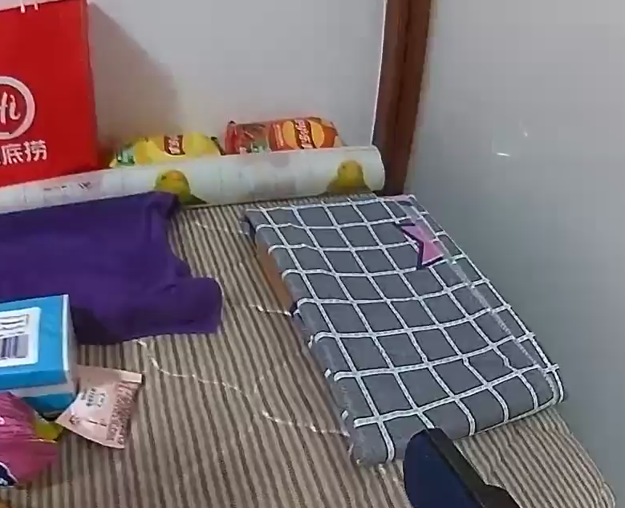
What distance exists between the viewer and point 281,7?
2.211 feet

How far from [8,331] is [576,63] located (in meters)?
0.614

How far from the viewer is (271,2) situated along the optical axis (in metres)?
0.663

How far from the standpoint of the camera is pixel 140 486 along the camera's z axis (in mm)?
301

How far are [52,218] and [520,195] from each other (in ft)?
1.908

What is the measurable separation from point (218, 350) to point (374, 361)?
0.137 m

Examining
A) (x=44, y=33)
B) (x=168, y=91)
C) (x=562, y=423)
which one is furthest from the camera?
(x=168, y=91)

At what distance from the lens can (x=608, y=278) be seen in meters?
0.474

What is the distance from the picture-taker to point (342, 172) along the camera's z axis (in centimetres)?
67.4

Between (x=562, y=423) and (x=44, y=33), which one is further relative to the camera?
(x=44, y=33)

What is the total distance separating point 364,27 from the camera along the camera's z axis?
739 millimetres

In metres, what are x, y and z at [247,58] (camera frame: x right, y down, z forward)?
(-0.086, -0.294, 0.702)

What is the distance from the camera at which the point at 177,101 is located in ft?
2.287

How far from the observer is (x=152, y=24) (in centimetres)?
61.6

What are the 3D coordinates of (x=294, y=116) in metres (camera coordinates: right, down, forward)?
(-0.024, -0.221, 0.784)

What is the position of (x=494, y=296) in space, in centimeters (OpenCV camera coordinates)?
(19.6, 4.1, 50.2)

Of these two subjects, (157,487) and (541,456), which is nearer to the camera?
(157,487)

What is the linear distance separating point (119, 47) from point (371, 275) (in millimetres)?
462

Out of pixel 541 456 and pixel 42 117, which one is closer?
pixel 541 456

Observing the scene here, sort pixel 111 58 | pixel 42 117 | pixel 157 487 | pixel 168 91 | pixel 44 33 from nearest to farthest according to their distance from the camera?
pixel 157 487 → pixel 44 33 → pixel 42 117 → pixel 111 58 → pixel 168 91

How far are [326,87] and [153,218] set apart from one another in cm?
39.0

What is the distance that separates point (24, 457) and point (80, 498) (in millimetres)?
56

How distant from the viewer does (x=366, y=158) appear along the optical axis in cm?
68.8
